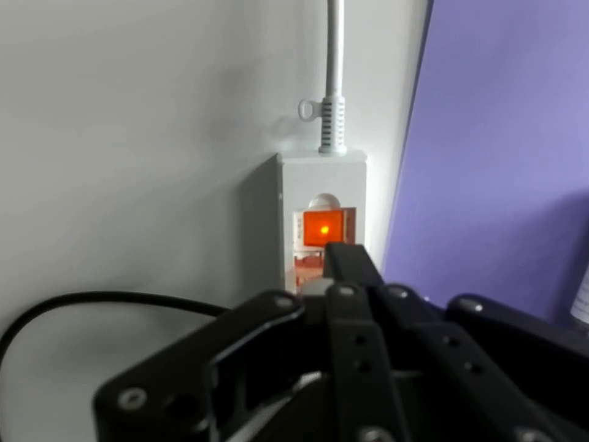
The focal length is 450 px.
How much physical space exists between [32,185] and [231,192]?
12.5 cm

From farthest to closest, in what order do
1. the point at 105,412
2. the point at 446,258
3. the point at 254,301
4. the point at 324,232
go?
the point at 446,258 → the point at 324,232 → the point at 254,301 → the point at 105,412

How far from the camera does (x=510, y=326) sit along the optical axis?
115mm

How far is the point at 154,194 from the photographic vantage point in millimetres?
274

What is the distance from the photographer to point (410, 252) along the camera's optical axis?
0.287m

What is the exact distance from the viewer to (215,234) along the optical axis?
28.1 centimetres

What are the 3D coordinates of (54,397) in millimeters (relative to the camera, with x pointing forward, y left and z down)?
(313, 172, 127)

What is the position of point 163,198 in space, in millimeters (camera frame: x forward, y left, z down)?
(274, 81, -14)

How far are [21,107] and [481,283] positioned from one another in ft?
0.991

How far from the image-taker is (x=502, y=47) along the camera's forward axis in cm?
25.6

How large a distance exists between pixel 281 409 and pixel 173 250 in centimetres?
21.1

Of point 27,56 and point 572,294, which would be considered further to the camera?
point 572,294

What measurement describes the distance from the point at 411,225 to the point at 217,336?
7.92 inches

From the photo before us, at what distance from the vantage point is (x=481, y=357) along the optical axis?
95mm

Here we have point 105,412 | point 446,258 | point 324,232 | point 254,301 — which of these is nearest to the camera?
point 105,412

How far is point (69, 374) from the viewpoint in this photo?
30.8 cm

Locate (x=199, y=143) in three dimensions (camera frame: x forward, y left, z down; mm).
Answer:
(266, 57, -46)

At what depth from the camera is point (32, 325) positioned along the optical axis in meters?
0.297

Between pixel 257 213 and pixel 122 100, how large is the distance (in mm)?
104

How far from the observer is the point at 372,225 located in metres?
0.281

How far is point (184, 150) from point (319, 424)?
0.213m

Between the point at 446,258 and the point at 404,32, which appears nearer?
the point at 404,32

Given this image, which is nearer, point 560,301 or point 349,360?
point 349,360
